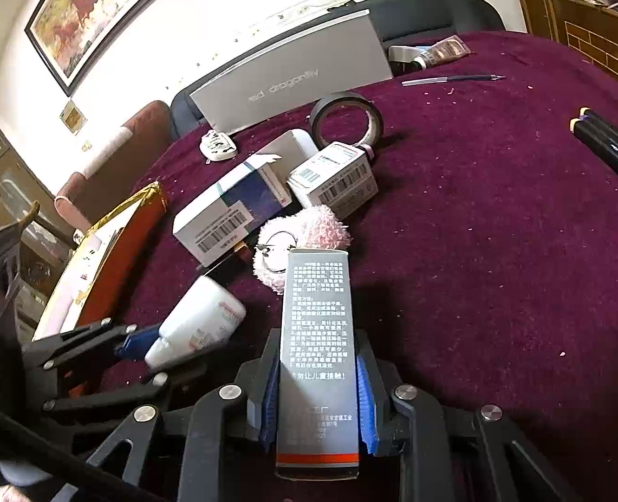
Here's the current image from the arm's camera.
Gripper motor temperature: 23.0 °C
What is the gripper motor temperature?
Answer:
The gripper motor temperature is 23.0 °C.
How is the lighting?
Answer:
Bright enough to see clearly
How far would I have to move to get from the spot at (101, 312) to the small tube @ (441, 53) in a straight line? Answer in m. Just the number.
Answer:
0.522
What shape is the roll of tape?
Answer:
A round ring
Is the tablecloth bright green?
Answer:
No, the tablecloth is dark purple-red.
